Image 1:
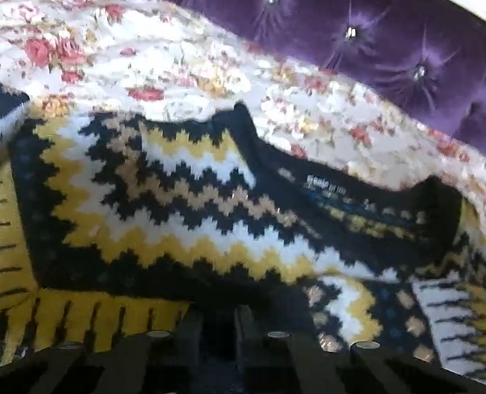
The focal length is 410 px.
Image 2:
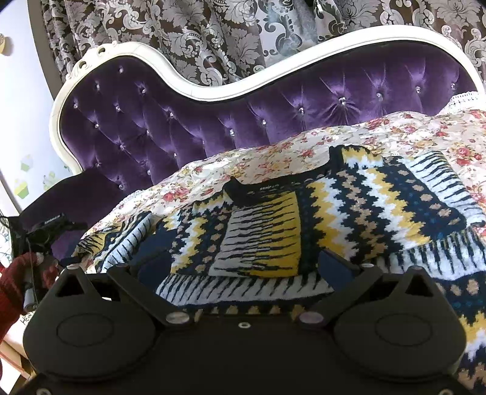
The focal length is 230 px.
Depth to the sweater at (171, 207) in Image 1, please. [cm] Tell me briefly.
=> Looks like 19.7 cm.
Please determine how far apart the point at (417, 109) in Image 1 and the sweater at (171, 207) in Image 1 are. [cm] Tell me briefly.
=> Around 37.4 cm.
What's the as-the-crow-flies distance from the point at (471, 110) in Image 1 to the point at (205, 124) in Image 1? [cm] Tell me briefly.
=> Around 37.4 cm, point to point.
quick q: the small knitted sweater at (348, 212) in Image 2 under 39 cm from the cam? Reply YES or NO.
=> YES
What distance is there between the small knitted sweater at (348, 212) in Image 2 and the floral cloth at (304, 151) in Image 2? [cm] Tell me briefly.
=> Approximately 22.1 cm.
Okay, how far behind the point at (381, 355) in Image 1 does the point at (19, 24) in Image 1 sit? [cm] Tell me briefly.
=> About 18.8 cm.
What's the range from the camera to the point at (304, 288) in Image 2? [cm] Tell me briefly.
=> 15.0 cm from the camera.
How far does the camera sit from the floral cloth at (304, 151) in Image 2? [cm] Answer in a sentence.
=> I'd estimate 38.9 cm.
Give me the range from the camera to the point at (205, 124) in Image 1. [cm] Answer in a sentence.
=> Its depth is about 25.5 cm.
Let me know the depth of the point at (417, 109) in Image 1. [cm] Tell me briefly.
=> Around 45.6 cm.
